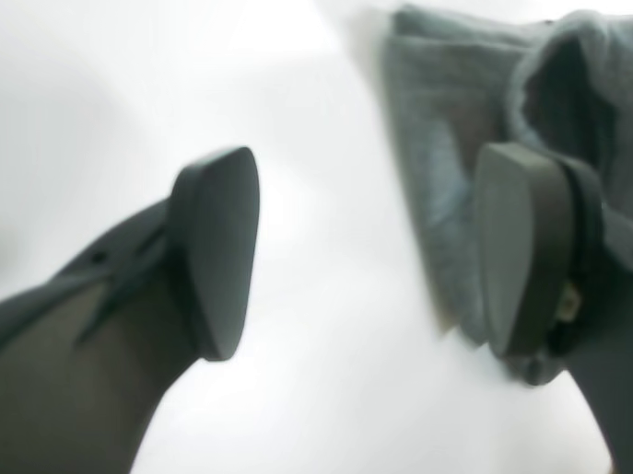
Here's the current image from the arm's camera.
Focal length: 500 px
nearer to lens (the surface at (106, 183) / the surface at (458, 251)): The surface at (106, 183)
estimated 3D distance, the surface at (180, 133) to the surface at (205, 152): 0.9 cm
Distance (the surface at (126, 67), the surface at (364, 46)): 9.3 cm
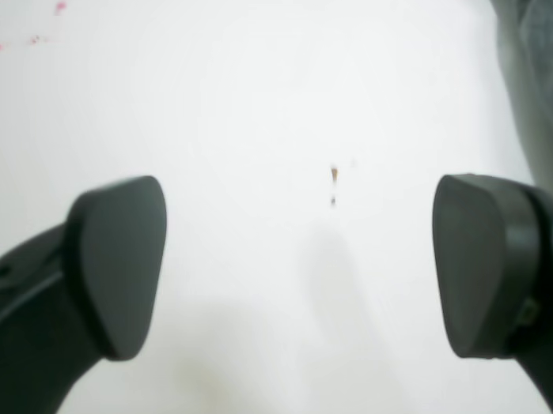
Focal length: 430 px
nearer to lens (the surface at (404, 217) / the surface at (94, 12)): The surface at (404, 217)
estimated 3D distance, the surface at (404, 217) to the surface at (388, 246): 1.5 cm
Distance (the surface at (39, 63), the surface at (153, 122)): 13.6 cm
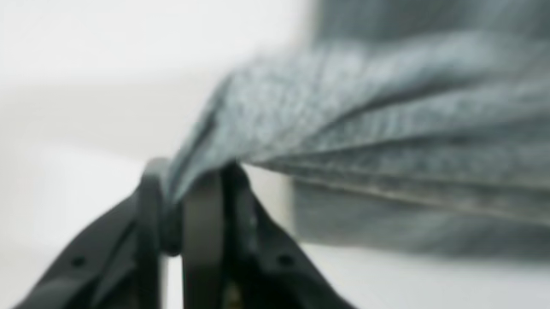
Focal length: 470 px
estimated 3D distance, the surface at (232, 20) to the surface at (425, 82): 7.8 cm
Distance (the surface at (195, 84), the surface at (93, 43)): 5.5 cm
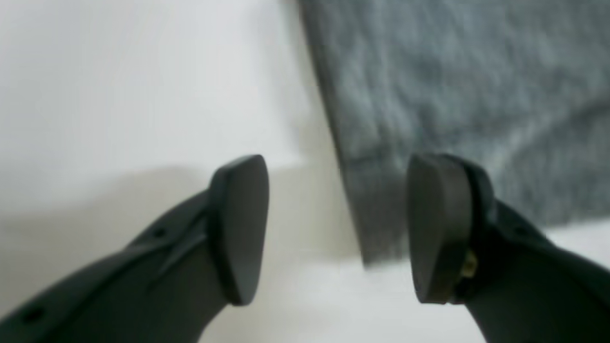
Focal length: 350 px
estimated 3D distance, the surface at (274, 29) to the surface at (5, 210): 16.9 cm
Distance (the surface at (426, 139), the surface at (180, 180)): 10.8 cm
